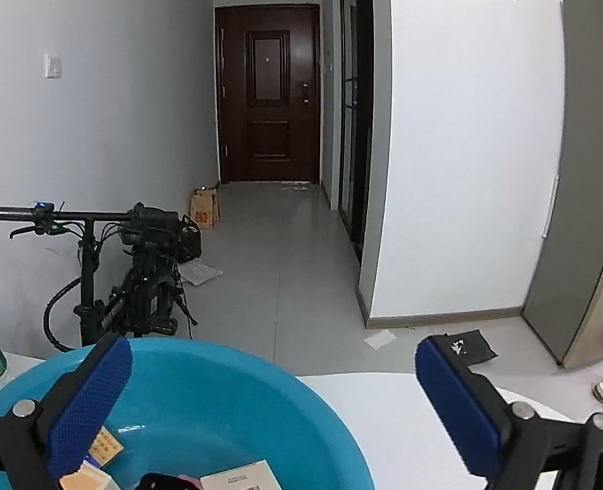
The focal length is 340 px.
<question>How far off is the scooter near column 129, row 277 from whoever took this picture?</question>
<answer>That's 3.6 ft.</answer>
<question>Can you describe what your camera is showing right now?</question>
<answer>Your gripper's two fingers are over a white table with a blue basin holding small boxes, and beyond it a tiled hallway with a folded black bike or scooter leads to a dark brown door.</answer>
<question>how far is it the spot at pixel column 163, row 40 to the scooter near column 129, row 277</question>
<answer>Approximately 5.8 ft.</answer>
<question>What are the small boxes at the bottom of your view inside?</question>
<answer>The blue basin</answer>
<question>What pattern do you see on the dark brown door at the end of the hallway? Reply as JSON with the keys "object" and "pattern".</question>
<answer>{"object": "door", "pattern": "raised rectangular panels"}</answer>
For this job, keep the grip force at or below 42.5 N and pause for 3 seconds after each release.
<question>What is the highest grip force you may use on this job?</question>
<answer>42.5 N</answer>
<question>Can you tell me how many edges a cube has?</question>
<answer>A cube has 12 edges.</answer>
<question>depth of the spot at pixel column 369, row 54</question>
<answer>Depth: 6.4 ft.</answer>
